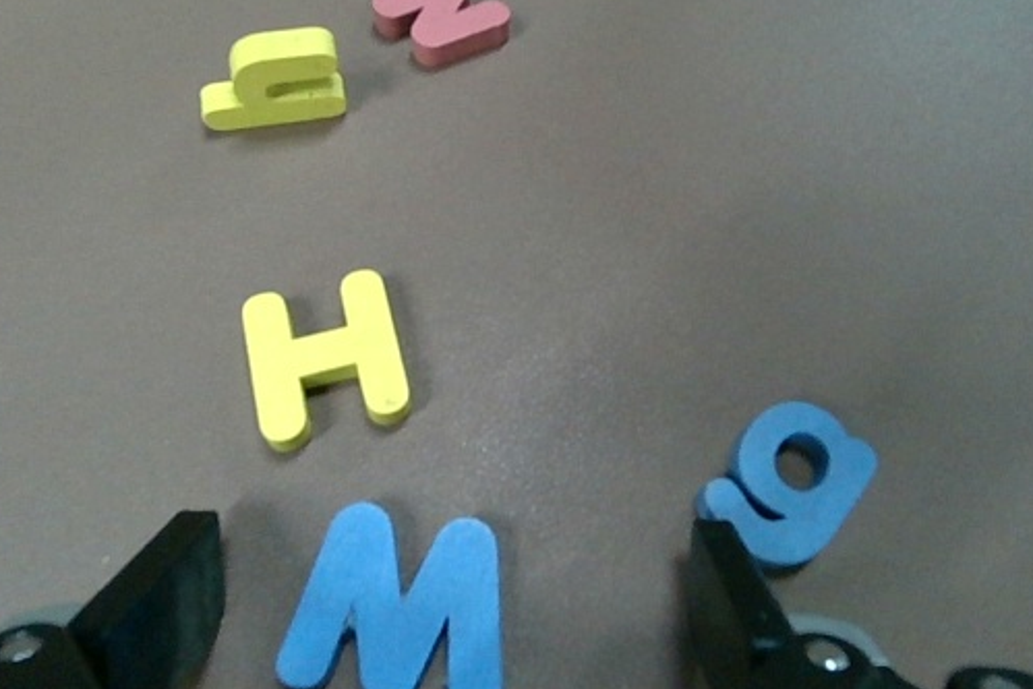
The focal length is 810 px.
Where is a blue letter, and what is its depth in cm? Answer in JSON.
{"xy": [355, 592], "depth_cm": 14.1}
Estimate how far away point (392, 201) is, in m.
0.185
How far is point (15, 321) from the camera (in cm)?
16.7
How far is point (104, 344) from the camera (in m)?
0.166
